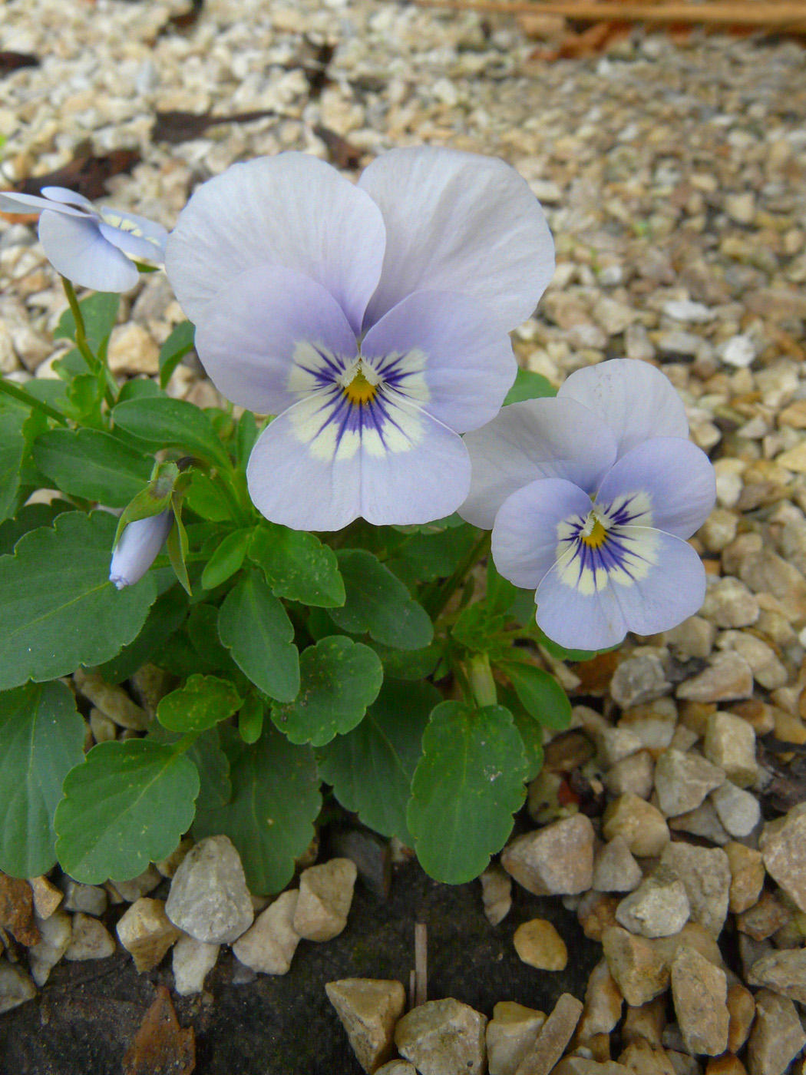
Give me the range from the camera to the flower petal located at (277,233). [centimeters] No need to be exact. The distance between the lens and the flower petal located at (277,233) is 14 centimeters.
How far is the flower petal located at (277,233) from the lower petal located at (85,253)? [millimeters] A straight line from the flower petal located at (277,233) to the lower petal located at (85,253) would be 50 millimeters long.
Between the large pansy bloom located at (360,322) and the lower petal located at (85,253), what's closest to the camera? Between the large pansy bloom located at (360,322) and the lower petal located at (85,253), the one closer to the camera is the large pansy bloom.
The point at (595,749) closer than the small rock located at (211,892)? no
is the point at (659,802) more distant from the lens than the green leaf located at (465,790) yes
